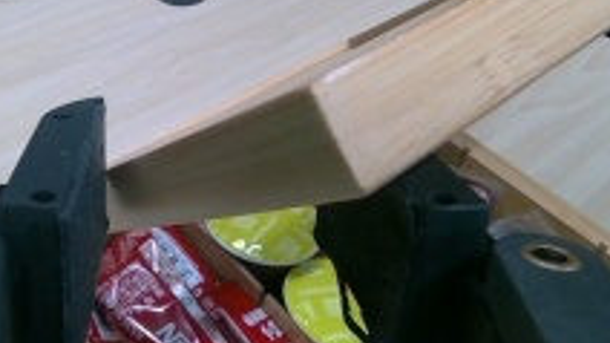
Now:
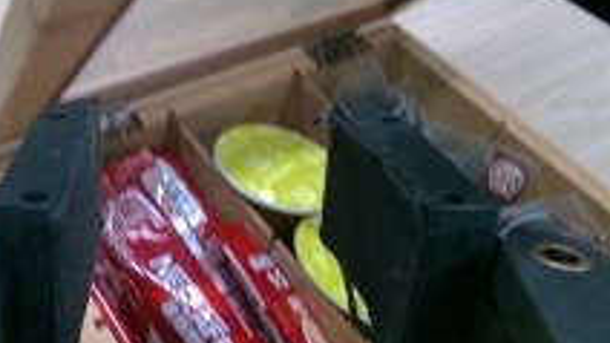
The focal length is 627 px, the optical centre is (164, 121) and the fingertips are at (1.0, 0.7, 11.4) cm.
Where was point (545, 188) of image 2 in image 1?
[509, 207]
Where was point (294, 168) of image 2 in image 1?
[279, 221]
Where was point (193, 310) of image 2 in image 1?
out of view
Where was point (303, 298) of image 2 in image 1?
out of view
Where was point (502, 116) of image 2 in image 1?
[465, 144]
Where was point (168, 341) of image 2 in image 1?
out of view
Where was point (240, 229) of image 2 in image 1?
[234, 285]
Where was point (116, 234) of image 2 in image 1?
[123, 307]
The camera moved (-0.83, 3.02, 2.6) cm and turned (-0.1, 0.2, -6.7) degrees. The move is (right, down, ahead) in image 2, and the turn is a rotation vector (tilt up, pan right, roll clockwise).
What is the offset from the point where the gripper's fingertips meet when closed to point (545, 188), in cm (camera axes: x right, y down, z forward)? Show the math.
Same point in image 1: (509, 207)
Lens distortion: small
With the camera's turn undone = (509, 207) rotated by (0.1, -0.2, 6.7) degrees = (494, 245)
Shift in y = 245 − 188 = 57 px
Pixels from centre = 245 − 121 = 124 px
Depth = (focal length × move down − pixels from centre × move ahead) ÷ shift = (627 × 3.02 − 124 × 2.6) ÷ 57 = (1893.54 − 322.4) ÷ 57 = 1571.14 ÷ 57 = 27.6 cm
Right of the camera ≈ 17.0 cm
Down from the camera ≈ 3.0 cm
From the fingertips = (right, down, depth) − fingertips = (17.0, 3.0, 27.6) − (1.0, 0.7, 11.4) = (16.0, 2.3, 16.2) cm
Would closing now pinch that exact spot? no
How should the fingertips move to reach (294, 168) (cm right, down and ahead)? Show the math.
Same point in image 1: (279, 221)
Lens distortion: small
With the camera's turn undone = (279, 221) rotated by (0.1, -0.2, 6.7) degrees = (264, 232)
Shift in y = 232 − 168 = 64 px
Pixels from centre = 232 − 121 = 111 px
Depth = (focal length × move down − pixels from centre × move ahead) ÷ shift = (627 × 3.02 − 111 × 2.6) ÷ 64 = (1893.54 − 288.6) ÷ 64 = 1604.94 ÷ 64 = 25.1 cm
Right of the camera = (x − centre x) × depth ÷ focal length = (294 − 164) × 25.1 ÷ 627 = 5.2 cm
Down from the camera = (y − centre y) × depth ÷ focal length = (168 − 121) × 25.1 ÷ 627 = 1.9 cm
From the fingertips = (right, down, depth) − fingertips = (5.2, 1.9, 25.1) − (1.0, 0.7, 11.4) = (4.2, 1.2, 13.7) cm
Would closing now pinch that exact spot? no
